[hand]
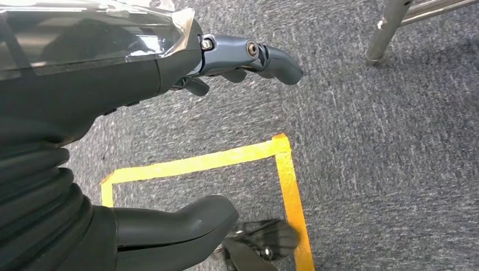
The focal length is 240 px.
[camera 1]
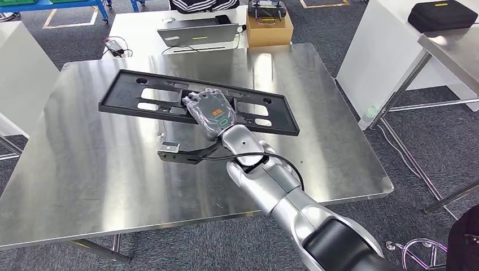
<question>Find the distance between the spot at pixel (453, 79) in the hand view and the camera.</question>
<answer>21.0 cm</answer>
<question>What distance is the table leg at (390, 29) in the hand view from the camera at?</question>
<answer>17.7 cm</answer>
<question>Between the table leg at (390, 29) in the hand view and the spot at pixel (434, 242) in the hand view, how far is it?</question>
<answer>17.3 cm</answer>
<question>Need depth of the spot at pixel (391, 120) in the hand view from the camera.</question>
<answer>21.7 cm</answer>
